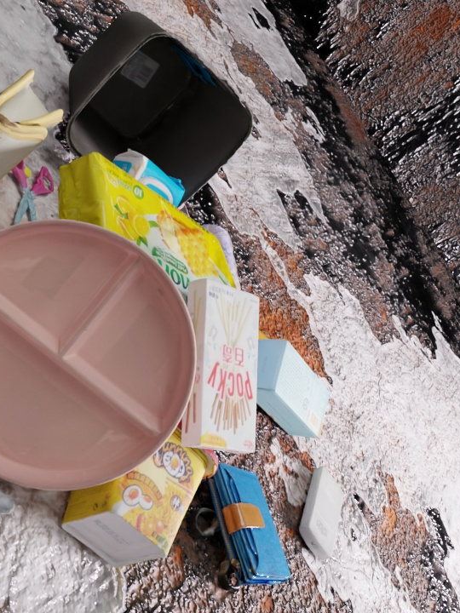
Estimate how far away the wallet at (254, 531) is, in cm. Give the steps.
Edge pixels: (226, 464), (265, 583)
Physical span ≈ 14.3 cm
Span in pixels = √((265 − 226)² + (583 − 464)²) = 125 px
Focal length ≈ 780 px
Depth = focal length × physical span ÷ span in pixels = 780 × 14.3 ÷ 125 = 89.2 cm
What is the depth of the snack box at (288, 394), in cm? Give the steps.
Edge pixels: (287, 341), (288, 433)
Physical span ≈ 12.8 cm
Span in pixels = √((288 − 287)² + (433 − 341)²) = 92 px
Depth = focal length × physical span ÷ span in pixels = 780 × 12.8 ÷ 92 = 108.5 cm
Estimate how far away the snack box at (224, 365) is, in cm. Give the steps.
Edge pixels: (225, 285), (217, 450)
Physical span ≈ 15.8 cm
Span in pixels = √((225 − 217)² + (450 − 285)²) = 165 px
Depth = focal length × physical span ÷ span in pixels = 780 × 15.8 ÷ 165 = 74.7 cm
